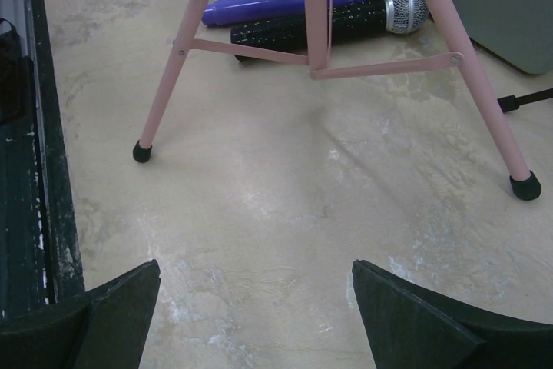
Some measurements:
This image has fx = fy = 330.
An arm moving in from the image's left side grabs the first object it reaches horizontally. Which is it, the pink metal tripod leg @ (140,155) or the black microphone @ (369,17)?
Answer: the pink metal tripod leg
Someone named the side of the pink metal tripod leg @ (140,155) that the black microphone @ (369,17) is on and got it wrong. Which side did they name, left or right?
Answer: left
